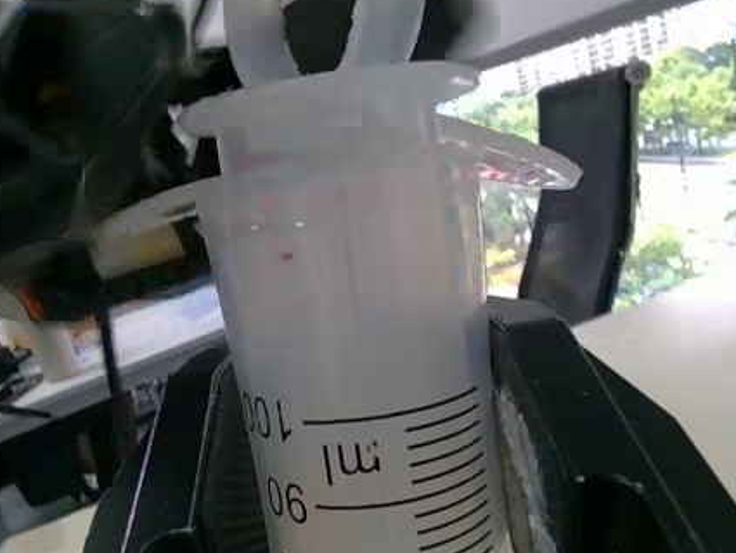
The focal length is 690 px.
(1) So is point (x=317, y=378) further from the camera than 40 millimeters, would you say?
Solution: Yes.
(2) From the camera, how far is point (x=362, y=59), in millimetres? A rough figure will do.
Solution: 83 millimeters.
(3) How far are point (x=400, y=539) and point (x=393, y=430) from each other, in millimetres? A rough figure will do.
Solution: I'd say 14 millimeters.
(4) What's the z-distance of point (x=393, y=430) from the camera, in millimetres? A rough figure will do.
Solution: About 78 millimeters from the camera.
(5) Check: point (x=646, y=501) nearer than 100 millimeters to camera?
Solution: Yes.
